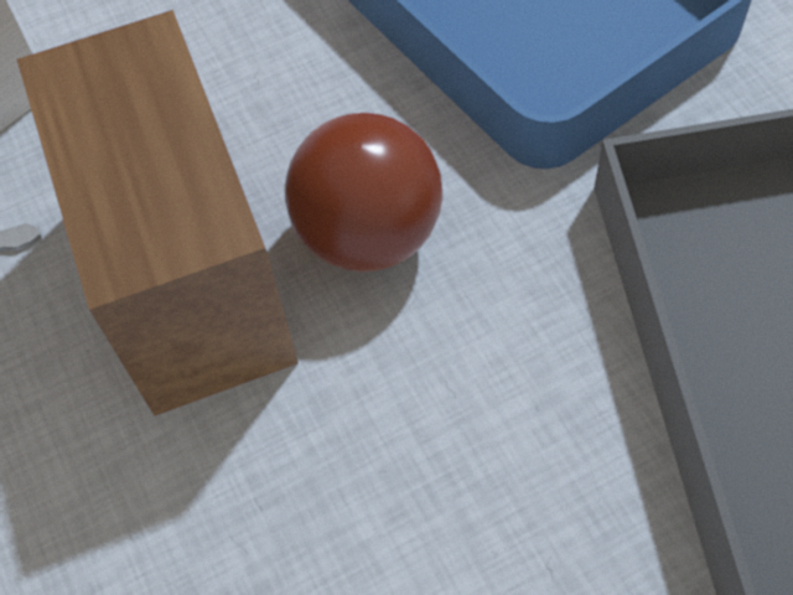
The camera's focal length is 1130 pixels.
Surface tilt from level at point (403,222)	64 deg
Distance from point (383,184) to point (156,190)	5.4 centimetres
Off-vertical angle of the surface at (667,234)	90 deg
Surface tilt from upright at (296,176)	36 deg
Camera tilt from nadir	28 deg
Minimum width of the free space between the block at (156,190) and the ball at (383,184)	1.0 centimetres
